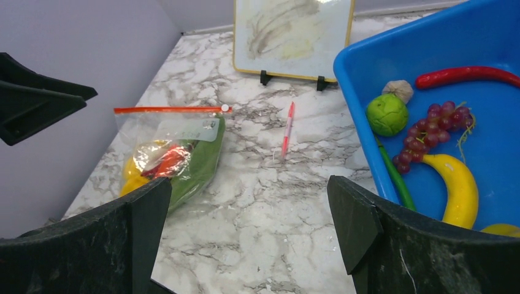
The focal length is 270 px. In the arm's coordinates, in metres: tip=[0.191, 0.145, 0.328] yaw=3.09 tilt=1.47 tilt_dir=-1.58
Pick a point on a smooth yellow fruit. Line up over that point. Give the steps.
Smooth yellow fruit: at (461, 211)
Going straight down, the gripper lands at: (337, 269)
Error right in the image ≈ 0.173 m
Error up in the image ≈ 0.051 m
Image right, in the arm's axes = (cos(yaw), sin(yaw)) = (cos(3.09), sin(3.09)) = (-0.999, 0.052)
Image up, in the arm's axes = (-sin(yaw), cos(yaw)) = (-0.052, -0.999)
Move = error right × image right + error up × image up = 0.173 × (-0.999, 0.052) + 0.051 × (-0.052, -0.999) = (-0.175, -0.042) m
Target = tip + move = (0.191, 0.145) + (-0.175, -0.042) = (0.016, 0.103) m
Distance to move = √((-0.175)² + (-0.042)²) = 0.180 m
Already lined up (within 0.02 m)? 0.180 ≥ 0.02, so no
